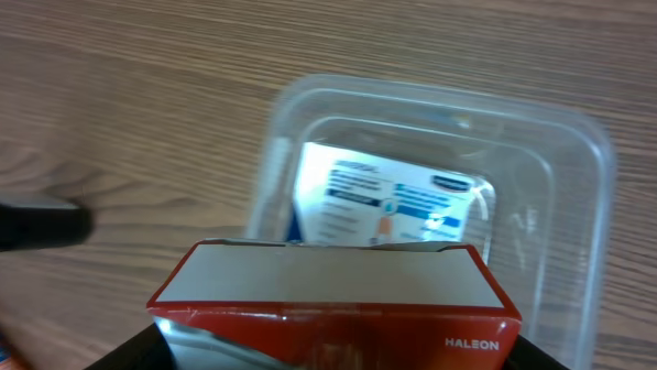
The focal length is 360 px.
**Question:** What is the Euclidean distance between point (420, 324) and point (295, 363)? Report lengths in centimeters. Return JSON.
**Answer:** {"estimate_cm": 2.5}

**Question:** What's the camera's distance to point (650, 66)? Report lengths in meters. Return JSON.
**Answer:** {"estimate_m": 0.223}

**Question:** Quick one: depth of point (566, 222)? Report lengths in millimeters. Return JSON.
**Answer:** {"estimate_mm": 220}

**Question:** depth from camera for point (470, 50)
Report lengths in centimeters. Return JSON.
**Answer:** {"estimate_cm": 24.1}

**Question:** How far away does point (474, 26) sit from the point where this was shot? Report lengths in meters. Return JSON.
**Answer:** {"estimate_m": 0.242}

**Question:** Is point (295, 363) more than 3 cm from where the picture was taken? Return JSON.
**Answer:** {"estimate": true}

